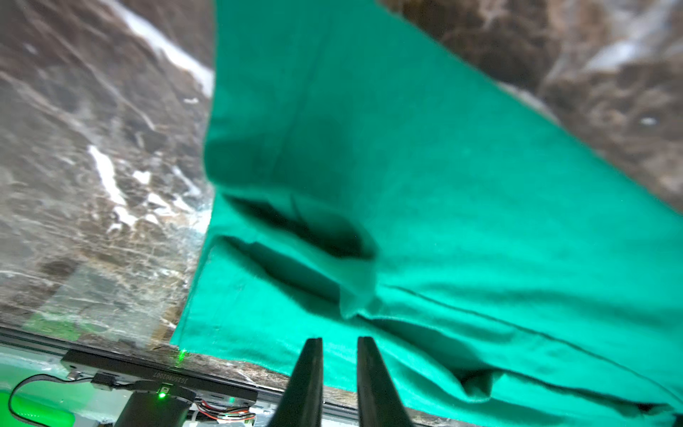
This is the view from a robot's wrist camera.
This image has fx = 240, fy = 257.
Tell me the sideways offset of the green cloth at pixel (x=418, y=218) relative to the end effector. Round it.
right by 3 cm
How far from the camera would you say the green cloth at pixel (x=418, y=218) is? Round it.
9 cm
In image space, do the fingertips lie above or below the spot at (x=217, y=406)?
above
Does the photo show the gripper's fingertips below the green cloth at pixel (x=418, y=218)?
yes
